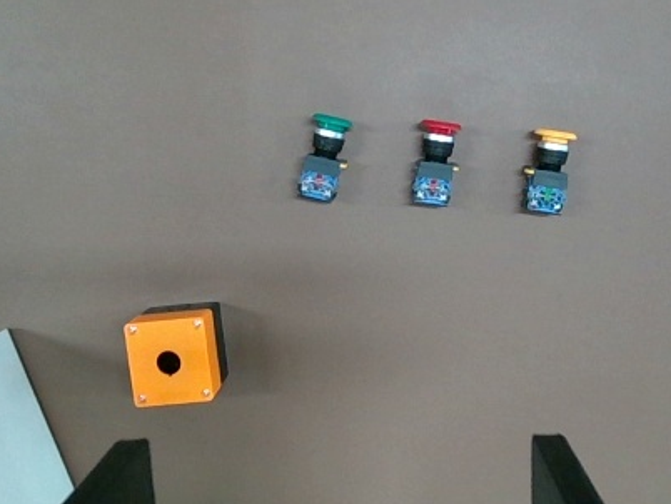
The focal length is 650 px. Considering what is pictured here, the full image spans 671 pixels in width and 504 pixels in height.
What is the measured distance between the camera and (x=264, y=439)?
0.671 meters

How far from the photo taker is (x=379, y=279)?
63.7cm

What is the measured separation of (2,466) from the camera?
59.1 centimetres

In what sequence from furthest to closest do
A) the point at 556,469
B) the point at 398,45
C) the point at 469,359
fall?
the point at 469,359
the point at 398,45
the point at 556,469

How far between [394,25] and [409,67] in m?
0.041

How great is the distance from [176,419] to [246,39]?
0.383m

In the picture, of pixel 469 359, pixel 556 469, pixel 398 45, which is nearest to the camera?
pixel 556 469

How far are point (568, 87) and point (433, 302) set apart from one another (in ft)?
0.808

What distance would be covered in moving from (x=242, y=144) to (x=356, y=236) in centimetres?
14.0

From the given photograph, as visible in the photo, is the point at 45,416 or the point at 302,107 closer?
the point at 302,107

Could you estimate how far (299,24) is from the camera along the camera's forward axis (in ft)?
1.975

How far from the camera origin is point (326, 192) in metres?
0.601

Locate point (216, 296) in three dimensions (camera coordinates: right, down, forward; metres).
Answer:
(-0.116, 0.043, 0.650)

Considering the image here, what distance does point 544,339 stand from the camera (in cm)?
63.7

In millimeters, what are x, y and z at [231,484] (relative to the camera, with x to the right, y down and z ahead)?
(-105, 237, 681)

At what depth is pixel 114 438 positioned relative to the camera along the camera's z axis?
0.679m

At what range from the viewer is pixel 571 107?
599 mm

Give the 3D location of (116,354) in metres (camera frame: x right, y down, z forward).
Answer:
(-0.217, 0.101, 0.665)

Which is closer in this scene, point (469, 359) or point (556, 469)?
point (556, 469)

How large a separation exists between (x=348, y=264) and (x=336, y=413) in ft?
0.499

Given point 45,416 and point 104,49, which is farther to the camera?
point 45,416

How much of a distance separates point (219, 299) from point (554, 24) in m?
0.420

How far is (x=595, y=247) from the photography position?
0.619m
